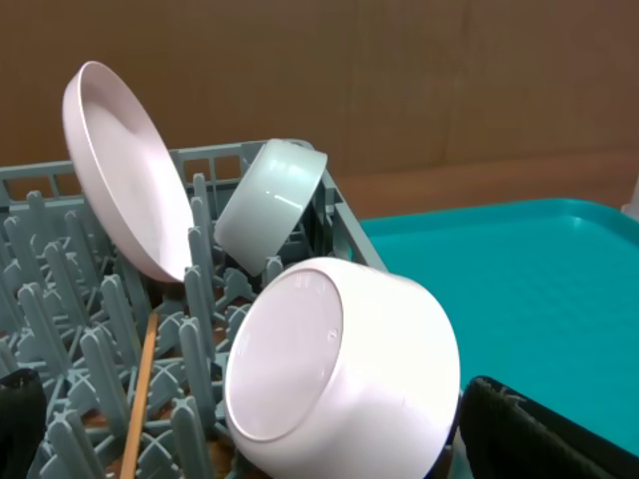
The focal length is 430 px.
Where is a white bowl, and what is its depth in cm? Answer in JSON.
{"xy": [341, 379], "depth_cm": 15.8}
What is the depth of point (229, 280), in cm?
36.3
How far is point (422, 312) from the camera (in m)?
0.182
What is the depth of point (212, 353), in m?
0.307
